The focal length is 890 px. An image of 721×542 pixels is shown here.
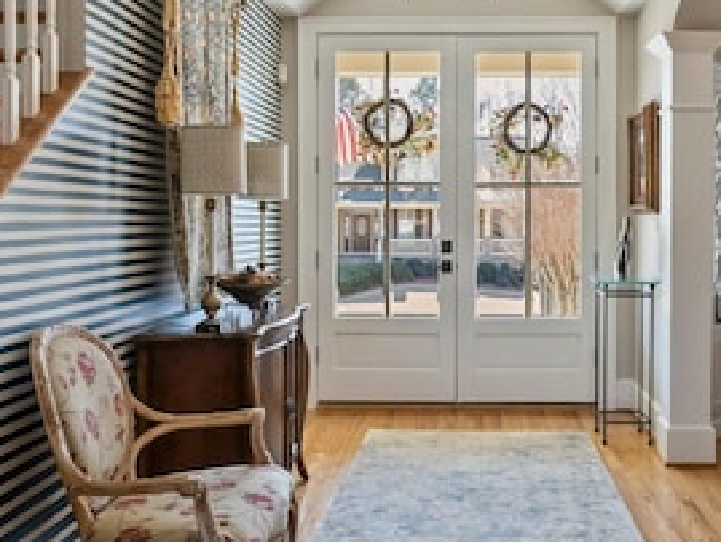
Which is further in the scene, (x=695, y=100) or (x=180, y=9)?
(x=695, y=100)

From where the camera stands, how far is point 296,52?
537 cm

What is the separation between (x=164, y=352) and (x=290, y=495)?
28.5 inches

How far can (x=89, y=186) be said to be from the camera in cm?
284

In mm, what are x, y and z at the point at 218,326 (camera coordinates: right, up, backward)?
(-481, -183, -3180)

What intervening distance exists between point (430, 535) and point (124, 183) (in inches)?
66.6

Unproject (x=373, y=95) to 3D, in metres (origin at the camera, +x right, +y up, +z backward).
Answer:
(0.09, 1.08, -5.37)

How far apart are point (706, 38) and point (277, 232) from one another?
104 inches

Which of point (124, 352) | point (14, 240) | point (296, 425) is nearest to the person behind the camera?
point (14, 240)

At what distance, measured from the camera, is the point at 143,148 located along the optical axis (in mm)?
3253

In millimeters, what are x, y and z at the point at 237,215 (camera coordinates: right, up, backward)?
(-593, 282, -4469)

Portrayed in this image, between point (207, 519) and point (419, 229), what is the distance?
3359 mm

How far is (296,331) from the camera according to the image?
398cm

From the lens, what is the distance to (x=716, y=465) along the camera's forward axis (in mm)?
4172

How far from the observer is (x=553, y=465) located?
4.20 m

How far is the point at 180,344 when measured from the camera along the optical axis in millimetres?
3067

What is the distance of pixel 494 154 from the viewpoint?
5271 millimetres

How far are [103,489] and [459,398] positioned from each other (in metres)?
3.42

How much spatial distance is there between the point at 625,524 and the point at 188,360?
69.5 inches

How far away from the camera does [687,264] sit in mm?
4098

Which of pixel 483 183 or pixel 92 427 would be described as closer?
pixel 92 427

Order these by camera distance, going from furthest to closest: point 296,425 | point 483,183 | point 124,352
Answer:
point 483,183 > point 296,425 > point 124,352

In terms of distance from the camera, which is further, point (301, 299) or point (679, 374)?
point (301, 299)
